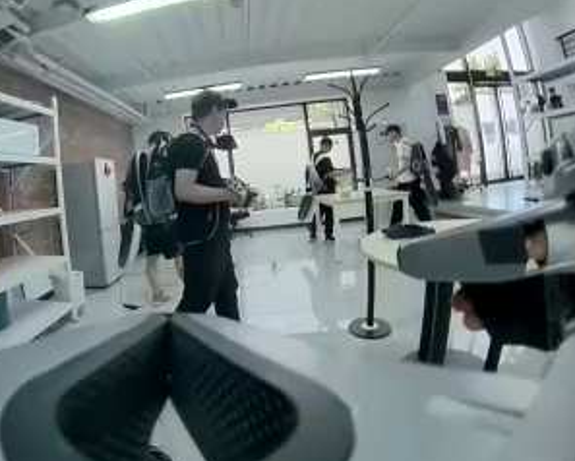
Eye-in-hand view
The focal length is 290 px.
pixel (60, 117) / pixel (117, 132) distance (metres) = 1.74
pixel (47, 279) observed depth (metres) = 2.29
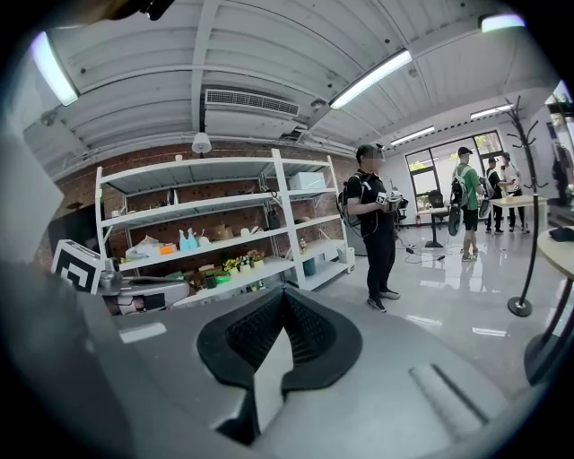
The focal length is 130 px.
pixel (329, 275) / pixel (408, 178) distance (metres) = 4.45
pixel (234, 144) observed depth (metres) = 1.84
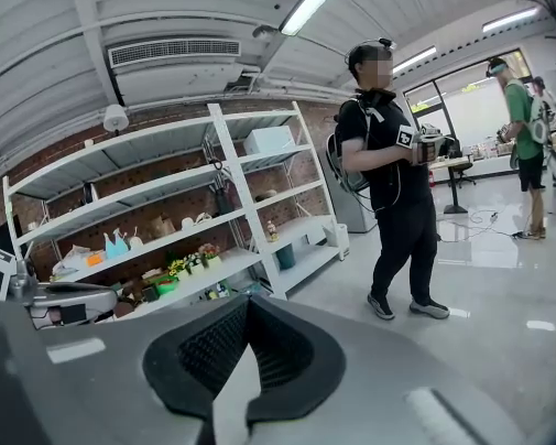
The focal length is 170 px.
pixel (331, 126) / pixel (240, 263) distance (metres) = 3.14
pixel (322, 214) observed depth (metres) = 2.68
